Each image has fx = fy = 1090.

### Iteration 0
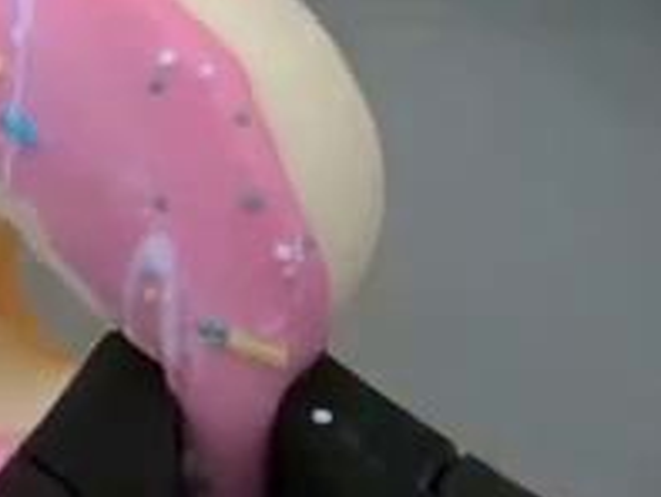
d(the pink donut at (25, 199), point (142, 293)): 0.014 metres
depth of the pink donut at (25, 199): 0.091 metres
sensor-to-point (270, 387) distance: 0.085 metres

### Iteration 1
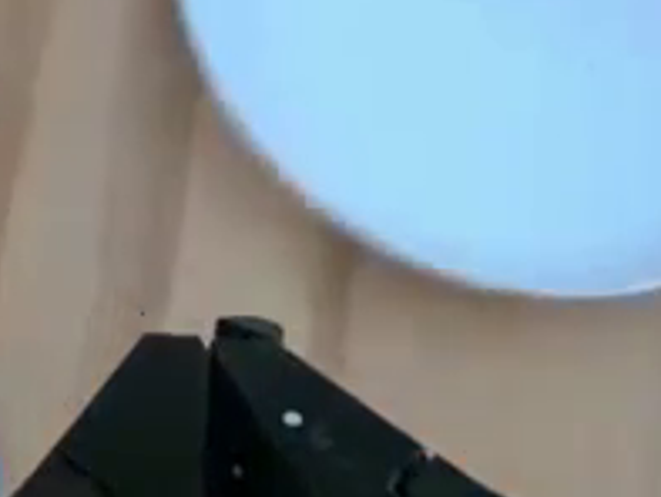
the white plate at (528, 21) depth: 0.318 metres
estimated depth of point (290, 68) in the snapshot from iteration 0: 0.090 metres
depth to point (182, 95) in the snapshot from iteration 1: 0.298 metres
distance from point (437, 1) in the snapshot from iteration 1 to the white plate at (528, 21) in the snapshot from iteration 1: 0.026 metres
